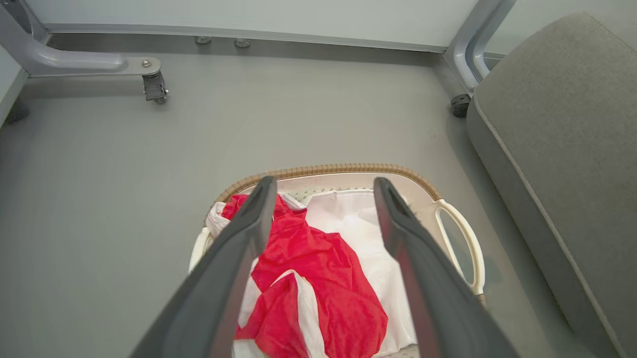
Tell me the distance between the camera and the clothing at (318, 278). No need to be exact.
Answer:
The z-distance from the camera to the clothing at (318, 278) is 31 centimeters.
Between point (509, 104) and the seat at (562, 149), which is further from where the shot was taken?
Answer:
In terms of distance to the camera, between the seat at (562, 149) and point (509, 104) the larger belongs to point (509, 104).
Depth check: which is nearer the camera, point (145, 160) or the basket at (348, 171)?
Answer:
Weighing point (145, 160) against the basket at (348, 171) for camera distance, the nearer is the basket at (348, 171).
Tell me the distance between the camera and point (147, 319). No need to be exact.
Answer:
In this image, the depth of point (147, 319) is roughly 32 centimeters.
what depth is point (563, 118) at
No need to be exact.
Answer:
Point (563, 118) lies at roughly 35 centimeters from the camera.
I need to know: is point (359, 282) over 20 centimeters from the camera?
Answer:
yes
